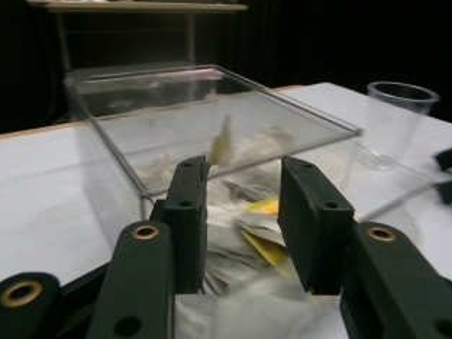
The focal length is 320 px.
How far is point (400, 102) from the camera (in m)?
0.338
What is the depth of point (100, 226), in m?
0.277
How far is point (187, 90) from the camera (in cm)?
32.2
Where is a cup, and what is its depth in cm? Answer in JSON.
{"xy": [402, 102], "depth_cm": 33.8}
